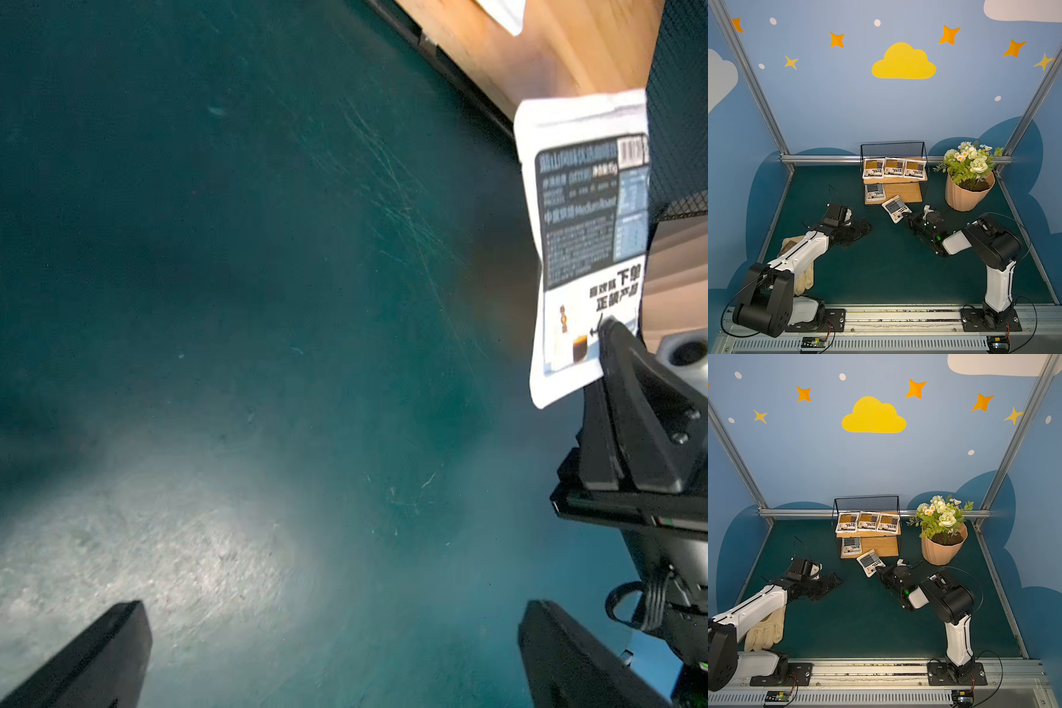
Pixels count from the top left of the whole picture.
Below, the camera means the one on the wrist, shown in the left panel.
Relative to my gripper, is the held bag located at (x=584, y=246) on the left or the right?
right
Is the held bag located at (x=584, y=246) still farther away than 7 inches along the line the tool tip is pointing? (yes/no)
no
